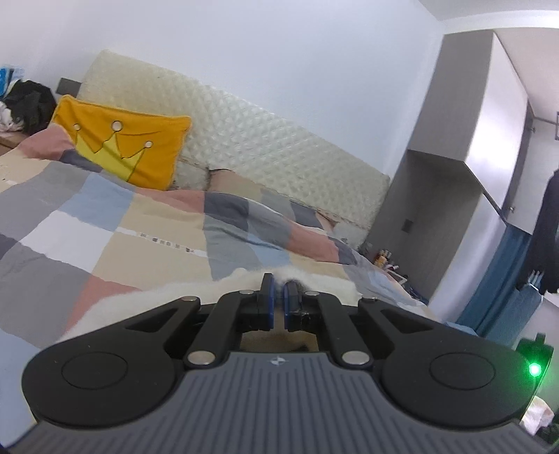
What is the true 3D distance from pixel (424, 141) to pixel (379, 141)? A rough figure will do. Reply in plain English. The segment joining pixel (424, 141) and pixel (379, 141) has a length of 0.3 m.
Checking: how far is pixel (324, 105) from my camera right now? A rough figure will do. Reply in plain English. The camera sees pixel (324, 105) at a depth of 1.4 m.
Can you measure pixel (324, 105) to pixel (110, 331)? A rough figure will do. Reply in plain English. A straight line from pixel (324, 105) to pixel (110, 331) would be 1.5 m long.
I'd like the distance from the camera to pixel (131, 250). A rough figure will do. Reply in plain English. In camera coordinates, pixel (131, 250) has a depth of 0.5 m.
